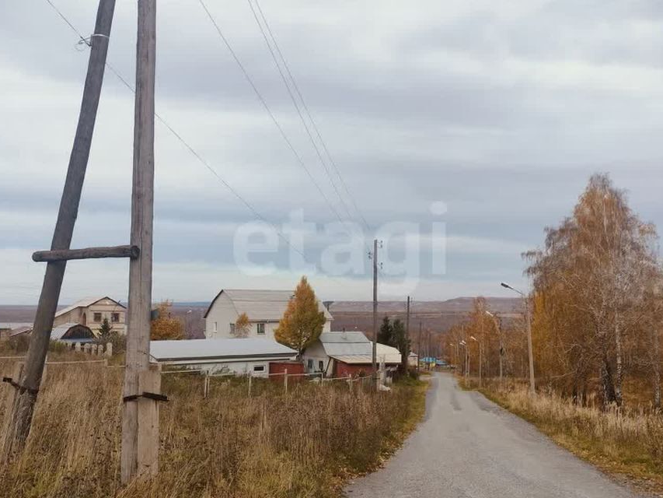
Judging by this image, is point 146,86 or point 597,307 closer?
point 146,86

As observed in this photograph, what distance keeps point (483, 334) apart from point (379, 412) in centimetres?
5780

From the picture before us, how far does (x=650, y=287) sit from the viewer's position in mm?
27943

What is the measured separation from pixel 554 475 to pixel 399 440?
5.15 m

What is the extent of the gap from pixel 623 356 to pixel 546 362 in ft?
17.5

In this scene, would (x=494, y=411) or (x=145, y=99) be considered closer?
(x=145, y=99)

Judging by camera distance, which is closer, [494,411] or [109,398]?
[109,398]

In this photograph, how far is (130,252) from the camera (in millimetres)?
5565

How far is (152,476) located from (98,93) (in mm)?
4705

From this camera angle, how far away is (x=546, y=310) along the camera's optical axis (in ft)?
110

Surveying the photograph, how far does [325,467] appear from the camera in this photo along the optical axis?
8.85 meters

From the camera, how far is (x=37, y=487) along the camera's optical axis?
5045 millimetres

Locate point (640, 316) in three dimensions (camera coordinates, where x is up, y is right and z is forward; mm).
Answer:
(-3367, 15474, 27039)

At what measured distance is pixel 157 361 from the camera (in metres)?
32.4

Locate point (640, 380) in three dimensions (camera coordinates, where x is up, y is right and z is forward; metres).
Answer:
(-8.93, 20.96, 36.63)

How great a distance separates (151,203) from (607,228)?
2887 cm

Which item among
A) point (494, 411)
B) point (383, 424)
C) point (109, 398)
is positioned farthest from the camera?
point (494, 411)

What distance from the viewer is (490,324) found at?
7462 centimetres

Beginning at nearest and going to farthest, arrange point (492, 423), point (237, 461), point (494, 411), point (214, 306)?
point (237, 461)
point (492, 423)
point (494, 411)
point (214, 306)

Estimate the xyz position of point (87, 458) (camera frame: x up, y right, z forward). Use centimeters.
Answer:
(-216, -251, 567)

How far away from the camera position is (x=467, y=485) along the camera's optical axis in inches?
347

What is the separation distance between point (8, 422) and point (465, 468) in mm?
7874

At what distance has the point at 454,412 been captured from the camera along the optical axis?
983 inches
